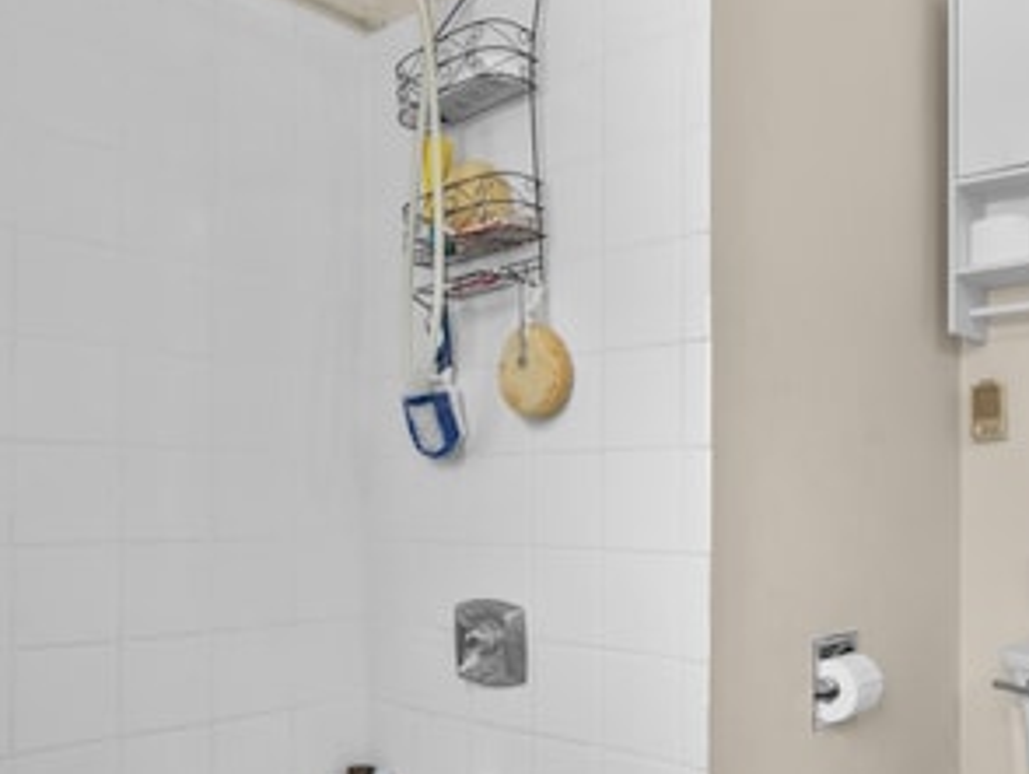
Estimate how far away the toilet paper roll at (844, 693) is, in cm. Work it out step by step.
Opposite edges: (848, 652), (848, 722)
Real span ≈ 11.4 cm
Span in the image = 722 − 652 = 70 px
Focal length ≈ 1030 px
Depth = focal length × real span ÷ span in the image = 1030 × 11.4 ÷ 70 = 167.7 cm
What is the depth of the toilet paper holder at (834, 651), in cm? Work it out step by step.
Opposite edges: (831, 632), (832, 701)
Real span ≈ 11.3 cm
Span in the image = √((832 − 831)² + (701 − 632)²) = 69 px
Depth = focal length × real span ÷ span in the image = 1030 × 11.3 ÷ 69 = 168.7 cm
